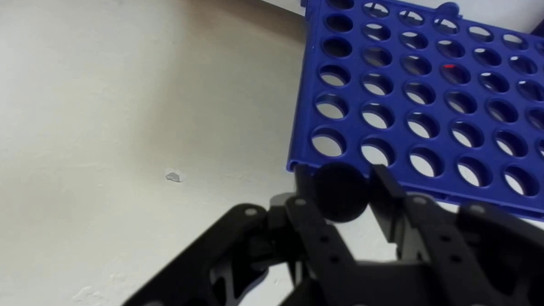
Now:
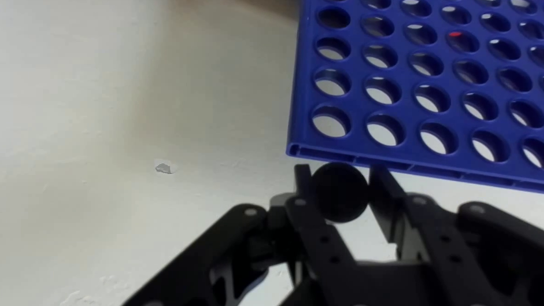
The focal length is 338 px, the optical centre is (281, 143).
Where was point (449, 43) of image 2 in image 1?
[442, 74]
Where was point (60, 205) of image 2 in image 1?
[77, 206]
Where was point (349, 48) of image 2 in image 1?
[350, 76]
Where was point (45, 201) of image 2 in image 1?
[64, 201]
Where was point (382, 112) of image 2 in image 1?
[376, 136]
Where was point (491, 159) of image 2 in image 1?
[475, 184]
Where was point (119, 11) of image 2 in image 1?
[141, 29]
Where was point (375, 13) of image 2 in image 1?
[375, 44]
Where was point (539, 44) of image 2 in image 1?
[528, 79]
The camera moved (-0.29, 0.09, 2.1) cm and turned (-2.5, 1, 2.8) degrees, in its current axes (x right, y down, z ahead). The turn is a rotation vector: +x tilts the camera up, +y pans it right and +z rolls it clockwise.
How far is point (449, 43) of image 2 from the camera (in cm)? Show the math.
Match in image 1: (442, 74)
Lens distortion: small
Without the rotation = (442, 74) rotated by (2.5, -1, -2.8) degrees = (433, 51)
Disparity in x = 433 - 449 = -16 px
Pixels from centre = 433 - 281 = 152 px
Depth = (focal length * move right - pixels from centre * move ahead) / disparity = (338 * (-0.29) - 152 * 2.1) / (-16) = (-98.02 - 319.2) / (-16) = -417.22 / (-16) = 26.1 cm
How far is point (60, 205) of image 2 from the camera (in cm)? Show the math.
Match in image 1: (77, 206)
Lens distortion: small
Without the rotation = (77, 206) rotated by (2.5, -1, -2.8) degrees = (73, 201)
Disparity in x = 73 - 60 = 13 px
Pixels from centre = 73 - 281 = -208 px
Depth = (focal length * move right - pixels from centre * move ahead) / disparity = (338 * (-0.29) - (-208) * 2.1) / 13 = (-98.02 - (-436.8)) / 13 = 338.78 / 13 = 26.1 cm
